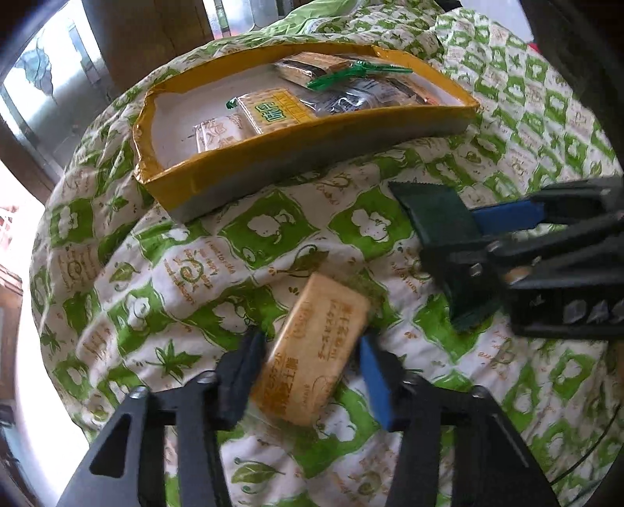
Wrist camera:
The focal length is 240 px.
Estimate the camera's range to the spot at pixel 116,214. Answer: 13.0 centimeters
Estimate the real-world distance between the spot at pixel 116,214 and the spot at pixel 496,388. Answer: 26.6 centimeters
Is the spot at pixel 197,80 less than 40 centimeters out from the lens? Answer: Yep
